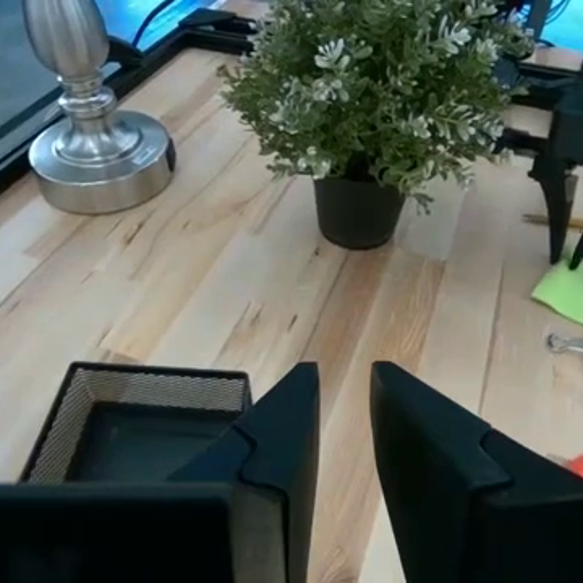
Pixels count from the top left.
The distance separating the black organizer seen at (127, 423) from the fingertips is 24.6 cm.
